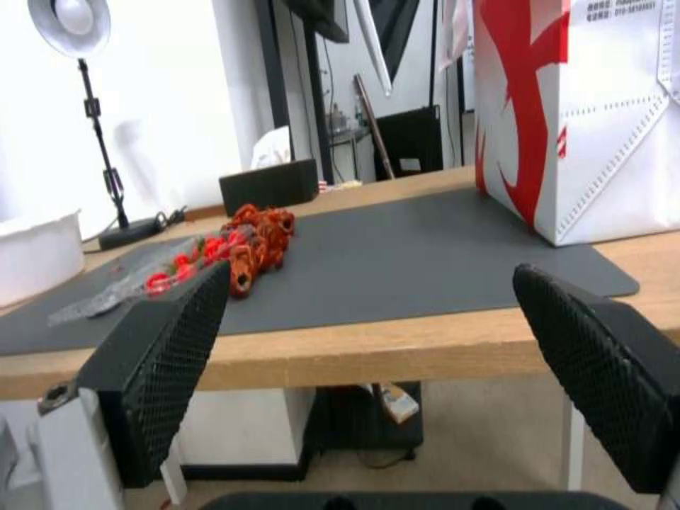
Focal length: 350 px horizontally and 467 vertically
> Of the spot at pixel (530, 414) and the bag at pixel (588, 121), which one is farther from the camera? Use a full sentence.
Ranking the bag at pixel (588, 121) and the spot at pixel (530, 414) by depth, the farther comes out as the spot at pixel (530, 414).
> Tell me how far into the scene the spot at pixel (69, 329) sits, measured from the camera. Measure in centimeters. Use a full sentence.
From the lens, the spot at pixel (69, 329) is about 41.4 cm away.
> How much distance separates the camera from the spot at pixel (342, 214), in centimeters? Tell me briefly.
The spot at pixel (342, 214) sits 64.4 cm from the camera.
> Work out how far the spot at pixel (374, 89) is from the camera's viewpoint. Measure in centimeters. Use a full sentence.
From the lens, the spot at pixel (374, 89) is about 279.2 cm away.
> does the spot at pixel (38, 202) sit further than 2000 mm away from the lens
no
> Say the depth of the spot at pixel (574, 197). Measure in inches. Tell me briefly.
The depth of the spot at pixel (574, 197) is 12.6 in.
